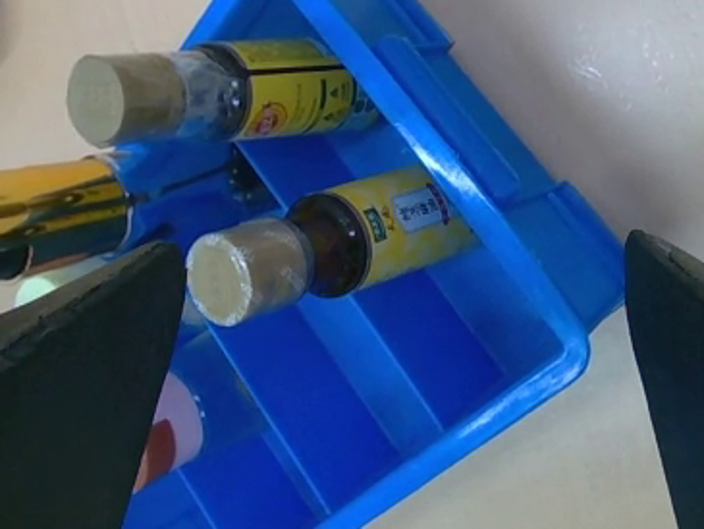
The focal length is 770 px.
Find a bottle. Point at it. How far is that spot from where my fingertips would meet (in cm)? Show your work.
Where the fingertips would meet: pixel (401, 254), depth ≈ 14.9 cm
Bottle: pixel (353, 236), depth ≈ 25.4 cm
Ahead = object depth − fingertip depth = 25.4 − 14.9 = 10.5 cm
Right of the fingertips ≈ -1.9 cm
Down from the fingertips ≈ 0.7 cm
Distance = √(ahead² + right² + down²) = √(10.5² + (-1.9)² + 0.7²) = 10.7 cm
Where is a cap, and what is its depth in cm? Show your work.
Location: (251, 267)
Edge pixels: (235, 225), (263, 311)
Apparent size = √((263 − 235)² + (311 − 225)²) = 90 px
Actual size ≈ 2.6 cm
Distance = focal length × actual size / apparent size = 770 × 2.6 / 90 = 22.2 cm
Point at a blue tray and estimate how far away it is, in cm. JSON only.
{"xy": [375, 387], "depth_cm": 39.0}
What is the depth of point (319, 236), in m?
0.24
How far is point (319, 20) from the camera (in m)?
0.28
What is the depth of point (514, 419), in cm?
25.8
